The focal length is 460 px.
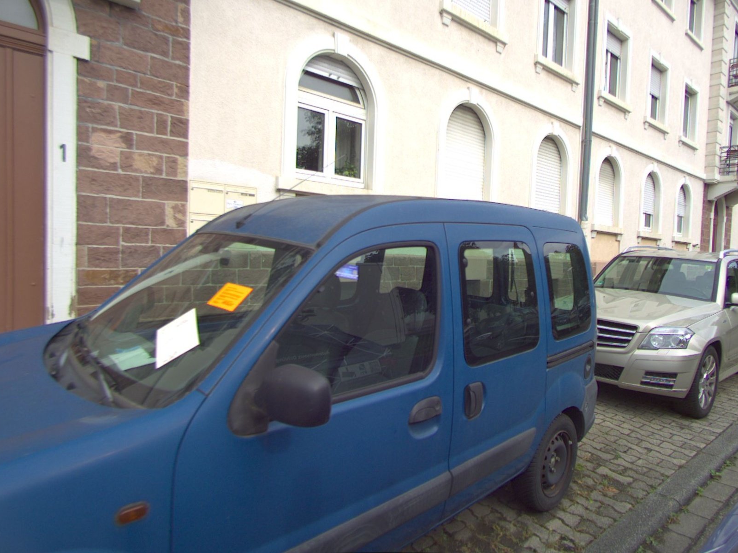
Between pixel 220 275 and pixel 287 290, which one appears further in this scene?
pixel 287 290

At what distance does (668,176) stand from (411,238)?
47.4 ft

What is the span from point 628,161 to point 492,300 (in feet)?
35.3

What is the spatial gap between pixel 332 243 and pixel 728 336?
4.73m

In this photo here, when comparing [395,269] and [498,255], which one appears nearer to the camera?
[395,269]

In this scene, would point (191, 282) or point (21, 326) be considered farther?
point (21, 326)

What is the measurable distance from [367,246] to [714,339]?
4359 millimetres

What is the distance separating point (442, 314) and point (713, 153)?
16.0 meters

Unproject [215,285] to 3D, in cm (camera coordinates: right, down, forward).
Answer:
(-56, 3, 170)

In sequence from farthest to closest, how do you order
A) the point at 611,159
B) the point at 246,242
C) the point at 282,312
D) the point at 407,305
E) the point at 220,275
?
the point at 611,159 → the point at 407,305 → the point at 282,312 → the point at 246,242 → the point at 220,275

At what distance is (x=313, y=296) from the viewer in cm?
287

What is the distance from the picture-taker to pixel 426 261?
1.99 m

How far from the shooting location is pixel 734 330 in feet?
15.4

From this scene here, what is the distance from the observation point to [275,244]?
5.78ft

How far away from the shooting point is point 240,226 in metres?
2.09

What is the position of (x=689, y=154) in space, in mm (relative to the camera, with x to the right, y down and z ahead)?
(10055, -3698, 13939)

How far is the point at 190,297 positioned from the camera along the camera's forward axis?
1.76 metres

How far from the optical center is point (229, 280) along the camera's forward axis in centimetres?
170

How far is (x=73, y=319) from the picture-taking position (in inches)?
90.0

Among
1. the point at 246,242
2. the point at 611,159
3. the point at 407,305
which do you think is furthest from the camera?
the point at 611,159

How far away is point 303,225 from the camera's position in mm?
1821

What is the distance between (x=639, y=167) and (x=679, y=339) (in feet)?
30.2

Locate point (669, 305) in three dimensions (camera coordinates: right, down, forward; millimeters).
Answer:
(3083, 287, 4580)
